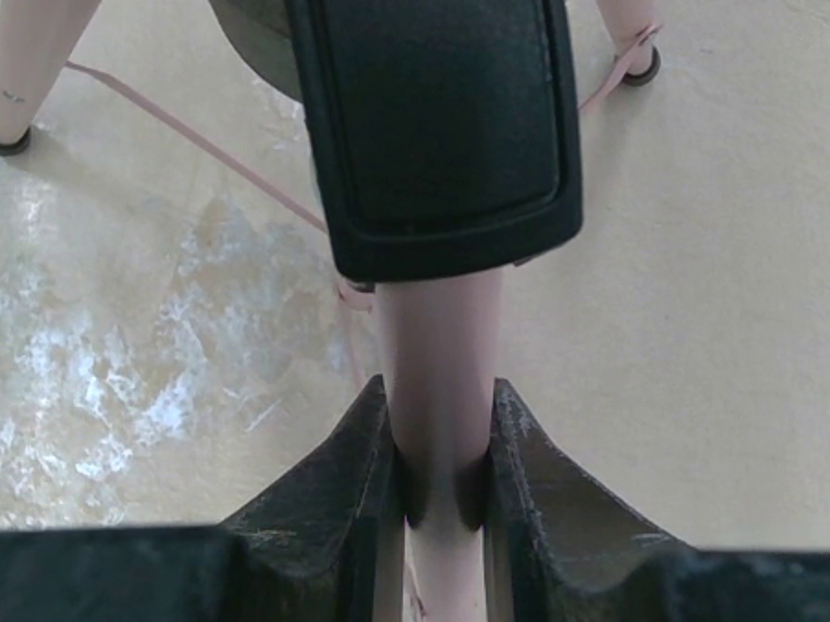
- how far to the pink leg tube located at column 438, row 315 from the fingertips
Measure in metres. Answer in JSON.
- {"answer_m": 0.063}
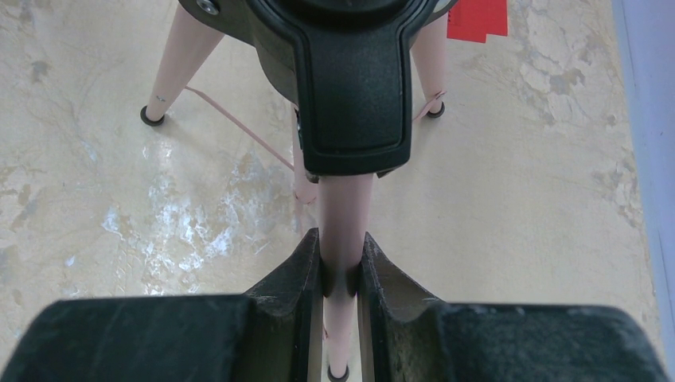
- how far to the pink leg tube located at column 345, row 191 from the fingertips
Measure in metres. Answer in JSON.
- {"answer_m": 0.066}
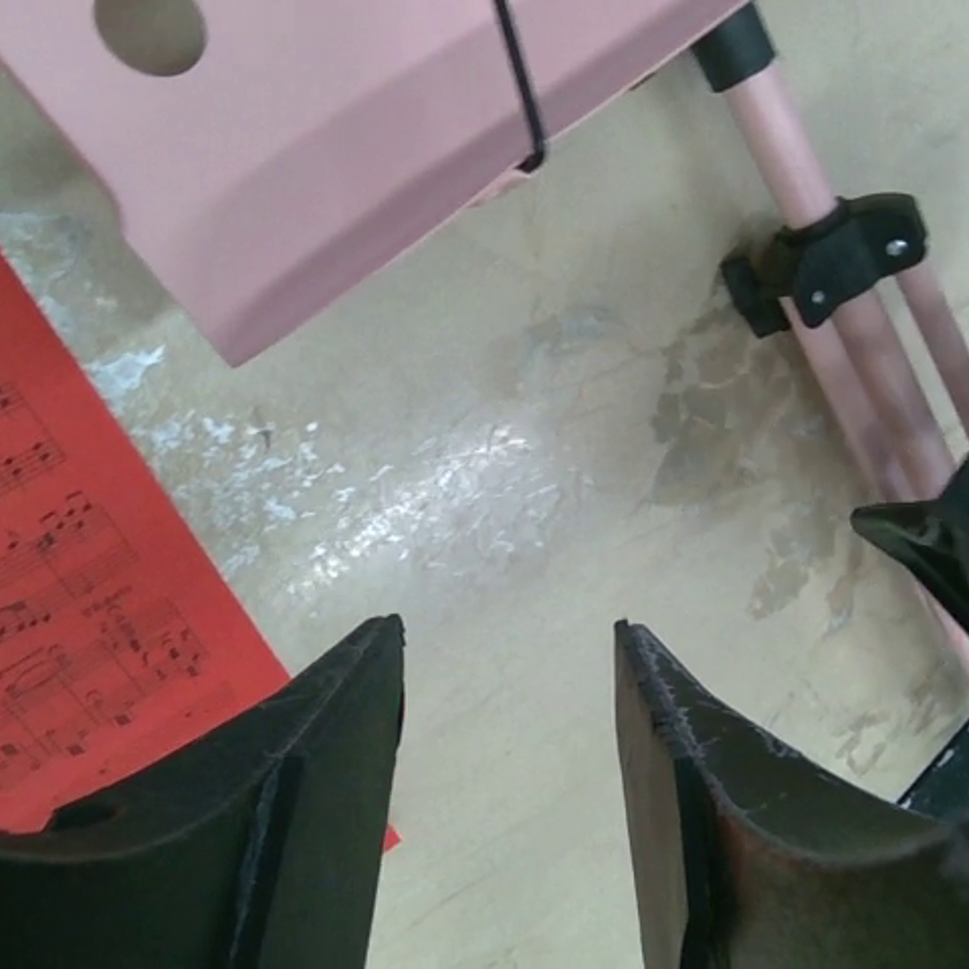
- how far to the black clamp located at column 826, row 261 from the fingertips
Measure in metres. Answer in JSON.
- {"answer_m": 0.218}
